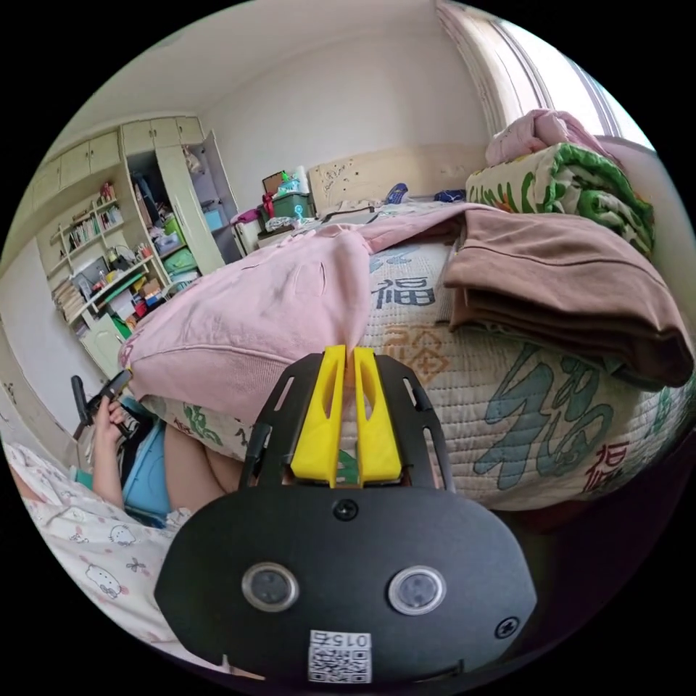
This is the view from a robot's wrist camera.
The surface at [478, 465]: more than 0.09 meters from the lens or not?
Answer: Yes
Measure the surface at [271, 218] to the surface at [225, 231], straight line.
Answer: 1.4 meters
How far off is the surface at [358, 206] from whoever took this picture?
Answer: 2.1 meters
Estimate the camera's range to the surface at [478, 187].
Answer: 0.9 meters
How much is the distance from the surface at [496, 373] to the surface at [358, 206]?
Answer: 2.6 meters
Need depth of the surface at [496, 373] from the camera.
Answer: 0.2 meters
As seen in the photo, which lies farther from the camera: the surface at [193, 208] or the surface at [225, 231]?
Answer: The surface at [225, 231]
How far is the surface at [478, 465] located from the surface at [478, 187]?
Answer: 1.5 meters
